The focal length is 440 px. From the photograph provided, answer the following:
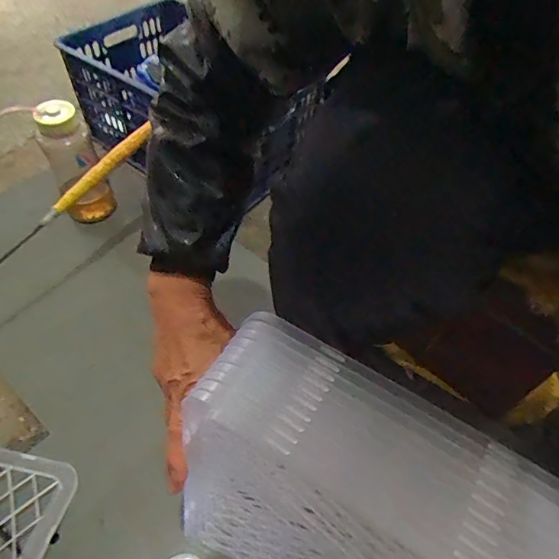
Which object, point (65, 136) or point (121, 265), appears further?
point (121, 265)

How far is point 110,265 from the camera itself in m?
0.76

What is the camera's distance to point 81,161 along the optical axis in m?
0.78

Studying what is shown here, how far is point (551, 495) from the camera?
0.27 metres

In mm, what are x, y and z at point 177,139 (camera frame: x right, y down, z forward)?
(-84, -113, 363)

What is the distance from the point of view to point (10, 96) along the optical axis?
115.5cm

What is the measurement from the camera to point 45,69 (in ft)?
3.71

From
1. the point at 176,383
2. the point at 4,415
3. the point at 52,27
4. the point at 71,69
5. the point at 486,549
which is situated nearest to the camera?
the point at 486,549

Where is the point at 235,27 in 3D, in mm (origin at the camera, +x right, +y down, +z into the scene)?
(-28, -158, 287)

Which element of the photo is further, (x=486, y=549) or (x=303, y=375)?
(x=303, y=375)

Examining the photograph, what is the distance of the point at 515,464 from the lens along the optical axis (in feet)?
0.92

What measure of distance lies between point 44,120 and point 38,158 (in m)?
0.32

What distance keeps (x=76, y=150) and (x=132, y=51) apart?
34.4 cm

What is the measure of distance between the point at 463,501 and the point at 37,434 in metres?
0.55

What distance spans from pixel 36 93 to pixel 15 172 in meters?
0.38

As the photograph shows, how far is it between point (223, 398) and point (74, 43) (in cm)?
82.2

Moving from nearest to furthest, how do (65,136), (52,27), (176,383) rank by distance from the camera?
(176,383) < (65,136) < (52,27)

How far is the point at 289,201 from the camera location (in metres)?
0.33

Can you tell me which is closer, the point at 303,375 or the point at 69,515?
the point at 303,375

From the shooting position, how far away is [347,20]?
22.9 centimetres

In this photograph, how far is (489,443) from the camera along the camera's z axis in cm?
29.0

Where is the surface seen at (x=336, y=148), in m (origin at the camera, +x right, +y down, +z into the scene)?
(0.040, -0.092, 0.320)

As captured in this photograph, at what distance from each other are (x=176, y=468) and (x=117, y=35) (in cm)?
87.6
